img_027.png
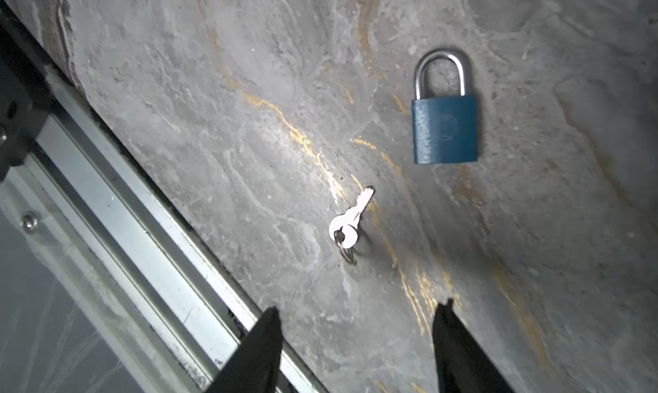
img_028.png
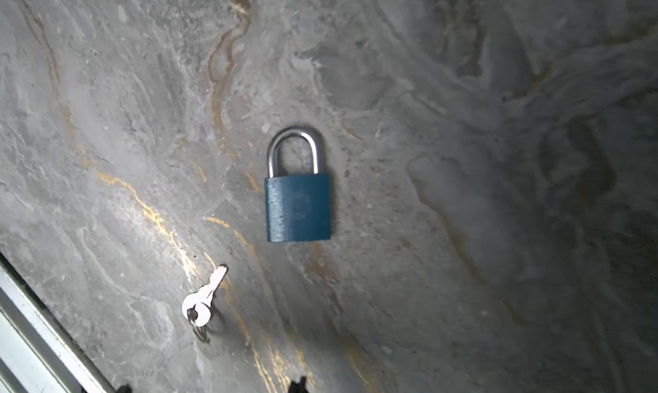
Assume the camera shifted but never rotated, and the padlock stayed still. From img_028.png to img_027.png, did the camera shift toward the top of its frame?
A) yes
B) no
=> B) no
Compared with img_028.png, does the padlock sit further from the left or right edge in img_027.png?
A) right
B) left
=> B) left
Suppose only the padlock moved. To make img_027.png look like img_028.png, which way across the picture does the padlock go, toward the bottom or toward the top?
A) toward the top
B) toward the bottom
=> B) toward the bottom
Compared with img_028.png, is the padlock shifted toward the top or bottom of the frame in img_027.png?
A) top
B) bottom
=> A) top
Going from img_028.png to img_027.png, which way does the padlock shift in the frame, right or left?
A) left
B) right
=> B) right
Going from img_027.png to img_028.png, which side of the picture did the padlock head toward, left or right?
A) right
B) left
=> B) left
